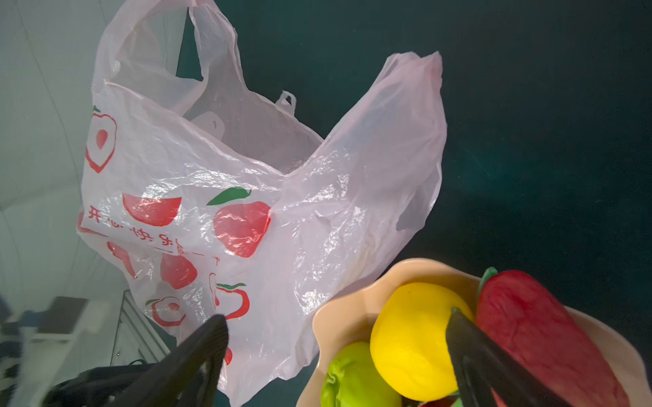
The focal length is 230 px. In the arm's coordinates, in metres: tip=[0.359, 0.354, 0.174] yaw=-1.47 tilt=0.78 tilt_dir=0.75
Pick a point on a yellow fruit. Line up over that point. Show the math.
Yellow fruit: at (411, 356)
Where the gripper would land: (395, 283)
Offset right in the image ~ 0.017 m
Offset up in the image ~ -0.033 m
Image right, in the arm's axes = (cos(yaw), sin(yaw)) = (cos(-1.47), sin(-1.47)) = (0.101, -0.995)
Image up, in the arm's axes = (-sin(yaw), cos(yaw)) = (0.995, 0.101)
Move = offset right * image right + offset up * image up = 0.017 * (0.101, -0.995) + (-0.033) * (0.995, 0.101) = (-0.031, -0.020) m
Target = tip + move = (0.359, 0.354) + (-0.031, -0.020) = (0.328, 0.334) m
Distance to move = sqrt((-0.031)**2 + (-0.020)**2) = 0.037 m
Lined up already (within 0.02 m)? 0.037 >= 0.02, so no
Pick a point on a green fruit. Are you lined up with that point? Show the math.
Green fruit: at (354, 383)
Where the gripper would land: (395, 283)
Offset right in the image ~ -0.031 m
Offset up in the image ~ -0.070 m
Image right, in the arm's axes = (cos(yaw), sin(yaw)) = (cos(-1.47), sin(-1.47)) = (0.101, -0.995)
Image up, in the arm's axes = (-sin(yaw), cos(yaw)) = (0.995, 0.101)
Move = offset right * image right + offset up * image up = -0.031 * (0.101, -0.995) + (-0.070) * (0.995, 0.101) = (-0.073, 0.024) m
Target = tip + move = (0.359, 0.354) + (-0.073, 0.024) = (0.286, 0.378) m
Distance to move = sqrt((-0.073)**2 + 0.024**2) = 0.077 m
Lined up (within 0.02 m)? 0.077 >= 0.02, so no
